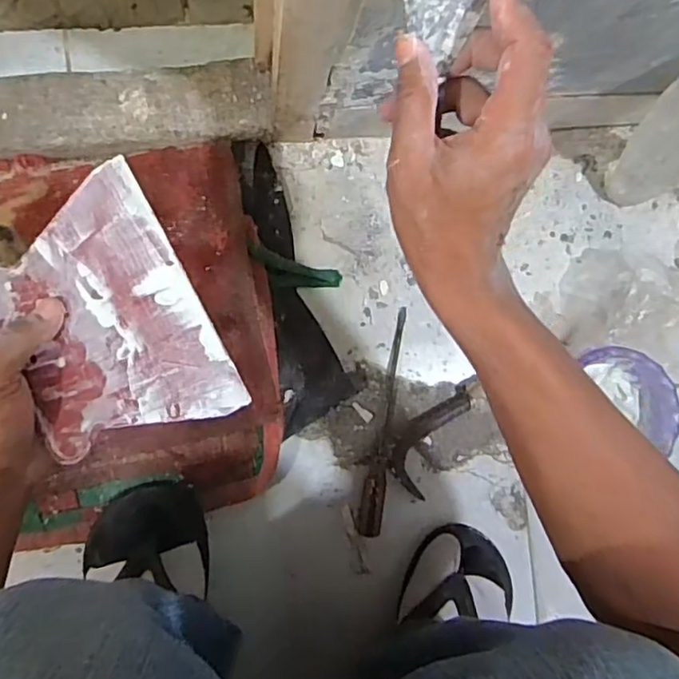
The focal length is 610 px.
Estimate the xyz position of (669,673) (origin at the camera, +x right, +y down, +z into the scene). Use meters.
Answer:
(0.123, 0.125, 0.228)

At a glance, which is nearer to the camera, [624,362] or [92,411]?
[92,411]

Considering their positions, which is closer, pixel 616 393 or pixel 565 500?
pixel 565 500

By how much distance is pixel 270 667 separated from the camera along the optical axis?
566 mm

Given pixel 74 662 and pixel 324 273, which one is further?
pixel 324 273

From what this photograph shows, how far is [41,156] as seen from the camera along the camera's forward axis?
0.541m

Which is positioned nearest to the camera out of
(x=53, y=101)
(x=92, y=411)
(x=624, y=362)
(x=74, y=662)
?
(x=74, y=662)

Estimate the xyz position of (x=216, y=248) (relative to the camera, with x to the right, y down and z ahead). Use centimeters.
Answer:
(-11.0, -8.2, 54.6)

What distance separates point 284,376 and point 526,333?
0.969 ft

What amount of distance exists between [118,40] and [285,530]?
19.28 inches

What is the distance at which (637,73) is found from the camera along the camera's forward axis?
49.9cm

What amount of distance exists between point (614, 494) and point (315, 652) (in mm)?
374

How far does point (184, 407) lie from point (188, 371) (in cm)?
2.2

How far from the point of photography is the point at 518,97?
28.1 centimetres

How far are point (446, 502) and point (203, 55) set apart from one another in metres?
0.494

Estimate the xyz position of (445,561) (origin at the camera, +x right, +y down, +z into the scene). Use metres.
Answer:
(0.101, 0.213, 0.585)

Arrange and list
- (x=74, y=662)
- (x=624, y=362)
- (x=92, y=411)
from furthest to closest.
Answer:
(x=624, y=362), (x=92, y=411), (x=74, y=662)

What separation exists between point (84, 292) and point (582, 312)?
460 mm

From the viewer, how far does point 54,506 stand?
1.804 feet

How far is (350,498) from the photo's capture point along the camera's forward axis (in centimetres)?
60.1

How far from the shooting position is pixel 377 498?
0.585 metres

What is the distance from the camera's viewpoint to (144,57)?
573mm

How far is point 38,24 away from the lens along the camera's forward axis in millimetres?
589
